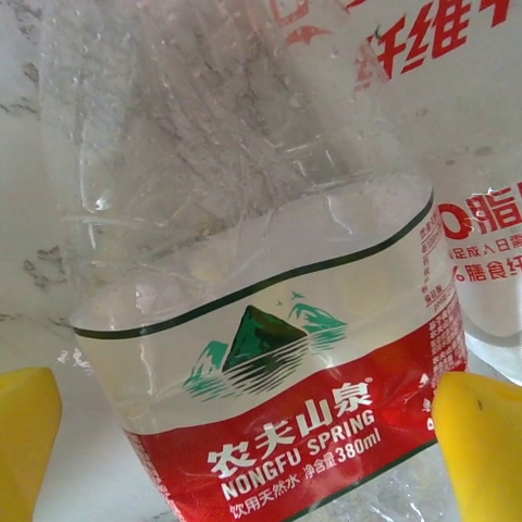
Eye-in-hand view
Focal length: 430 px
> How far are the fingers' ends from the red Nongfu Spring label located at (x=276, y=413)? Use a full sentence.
From the end effector fingertips to the red Nongfu Spring label located at (x=276, y=413) it is 0.9 centimetres.
